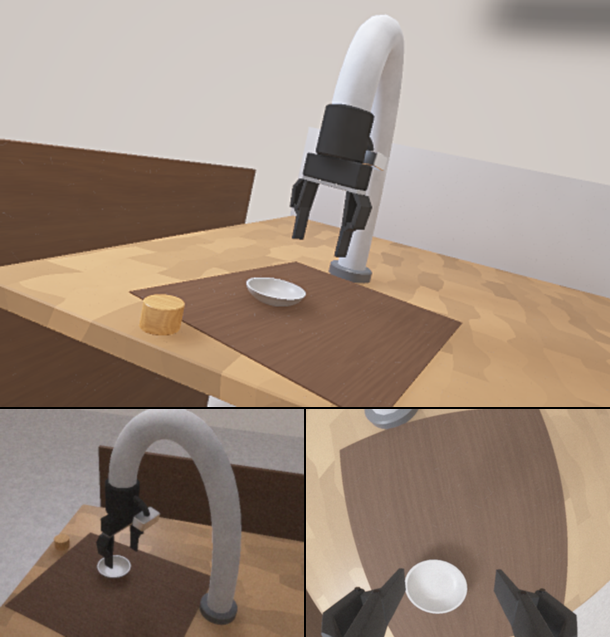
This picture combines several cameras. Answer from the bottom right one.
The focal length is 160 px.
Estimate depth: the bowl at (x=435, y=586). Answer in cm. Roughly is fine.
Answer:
About 23cm
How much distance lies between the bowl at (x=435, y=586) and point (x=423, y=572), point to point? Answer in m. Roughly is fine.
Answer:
About 0.03m
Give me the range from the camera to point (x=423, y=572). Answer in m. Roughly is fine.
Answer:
About 0.23m
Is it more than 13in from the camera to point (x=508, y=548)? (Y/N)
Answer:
N
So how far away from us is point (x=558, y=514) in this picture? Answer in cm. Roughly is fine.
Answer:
About 23cm
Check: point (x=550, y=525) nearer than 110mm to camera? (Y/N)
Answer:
N
